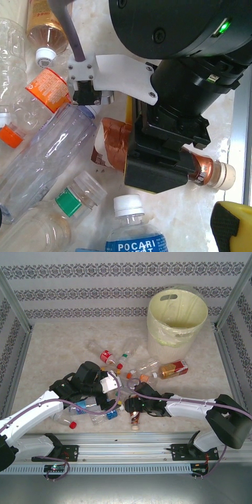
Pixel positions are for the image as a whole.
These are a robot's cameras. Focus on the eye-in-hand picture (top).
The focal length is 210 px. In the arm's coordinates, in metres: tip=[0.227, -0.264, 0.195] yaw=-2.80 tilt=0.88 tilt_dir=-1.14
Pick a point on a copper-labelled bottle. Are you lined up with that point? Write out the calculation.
Copper-labelled bottle: at (112, 144)
Where the gripper would land if lowered straight down: (118, 220)
Error right in the picture ~ -0.004 m
Error up in the picture ~ 0.073 m
Picture right, in the arm's axes = (cos(yaw), sin(yaw)) = (cos(-2.80), sin(-2.80)) = (-0.942, -0.335)
Picture up, in the arm's axes = (-sin(yaw), cos(yaw)) = (0.335, -0.942)
Move = error right * picture right + error up * picture up = -0.004 * (-0.942, -0.335) + 0.073 * (0.335, -0.942) = (0.028, -0.067) m
Goal = tip + move = (0.227, -0.264) + (0.028, -0.067) = (0.255, -0.331) m
Length of the move = sqrt(0.028**2 + (-0.067)**2) = 0.073 m
Lined up (within 0.02 m)? 0.073 >= 0.02, so no
